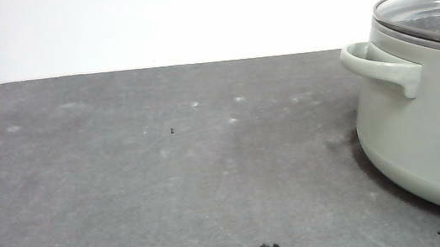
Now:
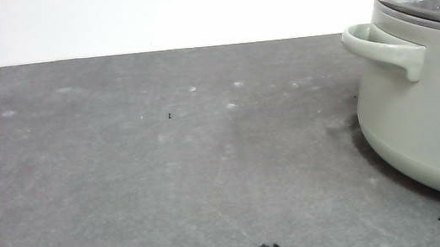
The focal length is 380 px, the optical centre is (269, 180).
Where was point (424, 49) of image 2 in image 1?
[420, 68]
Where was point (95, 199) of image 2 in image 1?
[98, 214]
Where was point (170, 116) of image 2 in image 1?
[172, 131]
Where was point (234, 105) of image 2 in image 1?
[235, 120]
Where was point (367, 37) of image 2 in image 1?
[365, 55]
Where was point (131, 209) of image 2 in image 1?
[134, 223]
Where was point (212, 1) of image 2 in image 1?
[214, 18]
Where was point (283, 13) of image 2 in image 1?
[283, 30]
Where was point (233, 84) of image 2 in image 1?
[235, 99]
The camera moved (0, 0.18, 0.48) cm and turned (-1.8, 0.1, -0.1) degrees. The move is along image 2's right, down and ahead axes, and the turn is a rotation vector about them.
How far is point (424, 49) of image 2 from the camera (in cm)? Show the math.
Same point in image 1: (420, 68)
Lens distortion: small
Without the rotation = (420, 68) rotated by (1.8, -0.1, 0.1) degrees = (421, 55)
Disparity in y = 55 - 49 = 6 px, too small to triangulate
Depth ≈ 25.6 cm
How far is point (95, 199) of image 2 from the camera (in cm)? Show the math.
Same point in image 1: (98, 214)
Lens distortion: small
Without the rotation = (98, 214) rotated by (1.8, -0.1, 0.1) degrees = (98, 202)
Disparity in x = 98 - 95 = 3 px, too small to triangulate
Depth ≈ 33.7 cm
